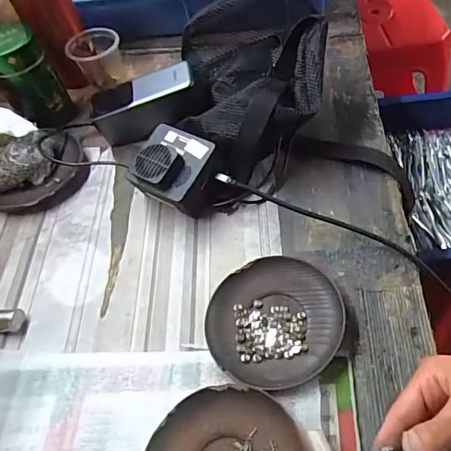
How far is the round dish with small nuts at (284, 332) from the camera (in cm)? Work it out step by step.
Edge pixels: (204, 323), (346, 323)
Physical size ≈ 12.5 cm
Apparent size = 346 - 204 = 142 px
Focal length ≈ 440 px
Depth = focal length * physical size / apparent size = 440 * 12.5 / 142 = 38.7 cm
